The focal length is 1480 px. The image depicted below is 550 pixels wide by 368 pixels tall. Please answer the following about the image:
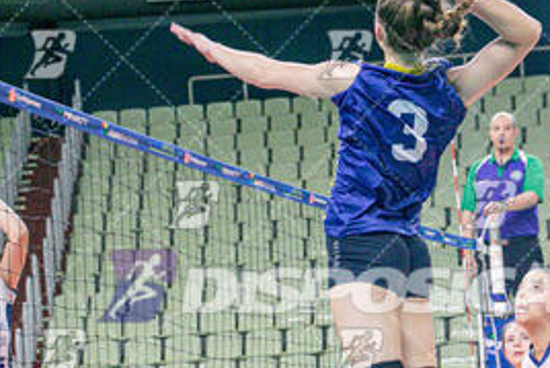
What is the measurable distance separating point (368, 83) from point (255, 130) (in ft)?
42.7

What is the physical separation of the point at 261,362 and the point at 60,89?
8.14m

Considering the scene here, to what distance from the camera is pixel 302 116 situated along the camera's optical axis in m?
17.7

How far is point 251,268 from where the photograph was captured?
14.6 m

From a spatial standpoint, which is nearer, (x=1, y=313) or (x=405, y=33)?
(x=405, y=33)

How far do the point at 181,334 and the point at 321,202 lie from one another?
24.9ft

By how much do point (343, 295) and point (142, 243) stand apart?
1110 centimetres

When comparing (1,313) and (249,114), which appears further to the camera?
(249,114)

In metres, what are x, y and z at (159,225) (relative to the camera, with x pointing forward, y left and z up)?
(15.65, 1.21, -0.43)

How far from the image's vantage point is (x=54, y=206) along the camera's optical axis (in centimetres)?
1656

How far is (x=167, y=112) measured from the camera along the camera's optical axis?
18.0 m

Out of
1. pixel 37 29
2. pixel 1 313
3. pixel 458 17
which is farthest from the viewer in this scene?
pixel 37 29

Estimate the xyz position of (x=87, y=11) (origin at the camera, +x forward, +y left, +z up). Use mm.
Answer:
(19705, 2453, 2255)

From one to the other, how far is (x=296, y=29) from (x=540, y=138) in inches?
213

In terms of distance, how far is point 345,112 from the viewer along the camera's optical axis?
4.59 meters

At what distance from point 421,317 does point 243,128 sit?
13.2 meters

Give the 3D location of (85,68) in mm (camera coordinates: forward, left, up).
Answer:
(20916, 2636, 1597)

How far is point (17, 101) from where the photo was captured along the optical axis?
626 centimetres

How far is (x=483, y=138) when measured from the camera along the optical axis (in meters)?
16.3

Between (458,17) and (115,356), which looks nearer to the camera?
(458,17)

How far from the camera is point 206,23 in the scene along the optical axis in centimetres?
2075

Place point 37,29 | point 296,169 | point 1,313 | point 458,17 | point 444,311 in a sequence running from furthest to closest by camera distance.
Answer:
1. point 37,29
2. point 296,169
3. point 444,311
4. point 1,313
5. point 458,17

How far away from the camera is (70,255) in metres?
16.0
